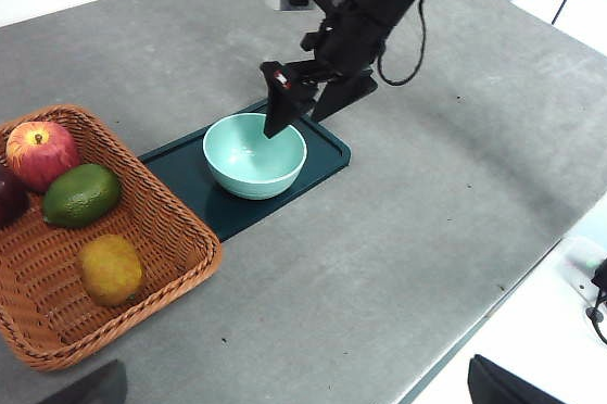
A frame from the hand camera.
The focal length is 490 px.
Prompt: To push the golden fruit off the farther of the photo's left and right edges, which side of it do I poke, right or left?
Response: left

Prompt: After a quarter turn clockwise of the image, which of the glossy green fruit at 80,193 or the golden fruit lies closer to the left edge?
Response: the golden fruit

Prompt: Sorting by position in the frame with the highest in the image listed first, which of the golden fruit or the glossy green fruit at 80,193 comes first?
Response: the glossy green fruit

